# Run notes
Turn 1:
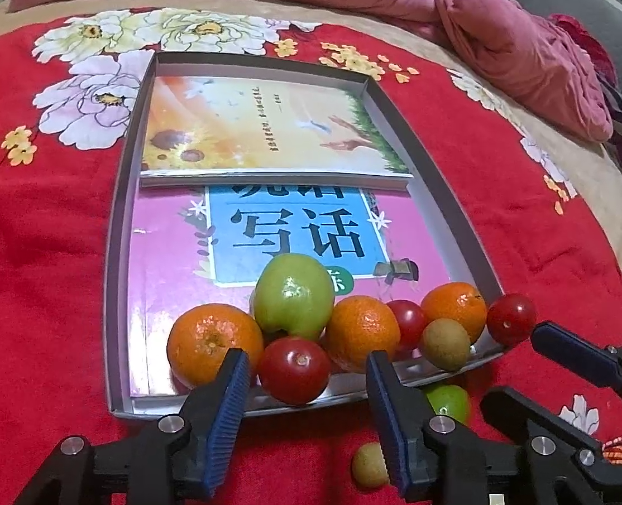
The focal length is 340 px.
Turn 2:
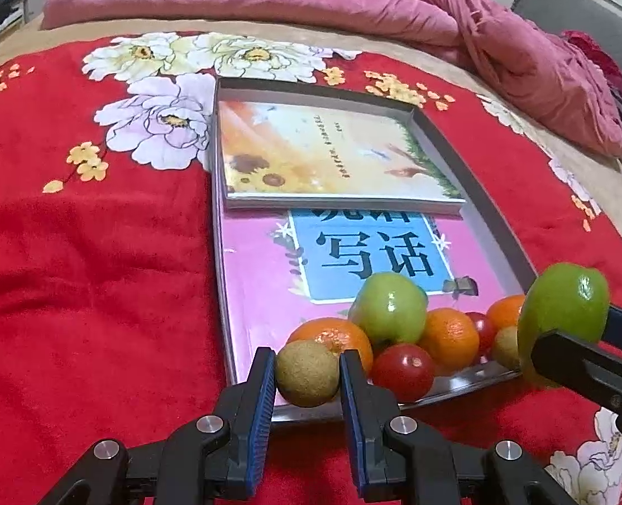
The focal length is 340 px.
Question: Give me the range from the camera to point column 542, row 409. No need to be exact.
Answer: Around 19 cm.

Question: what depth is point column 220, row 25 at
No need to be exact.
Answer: It's 49 cm away.

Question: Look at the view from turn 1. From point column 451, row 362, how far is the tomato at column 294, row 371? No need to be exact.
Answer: I'd say 8 cm.

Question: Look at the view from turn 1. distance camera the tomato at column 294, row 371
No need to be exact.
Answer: It's about 12 cm away.

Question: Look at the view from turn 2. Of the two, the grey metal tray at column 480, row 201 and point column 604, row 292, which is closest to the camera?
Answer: Point column 604, row 292 is the nearer one.

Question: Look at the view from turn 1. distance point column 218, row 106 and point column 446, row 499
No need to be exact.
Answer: My estimate is 29 cm.

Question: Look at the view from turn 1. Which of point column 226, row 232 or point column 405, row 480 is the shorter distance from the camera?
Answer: The closer one is point column 405, row 480.

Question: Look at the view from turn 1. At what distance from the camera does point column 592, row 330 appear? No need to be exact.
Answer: 24 cm or so.

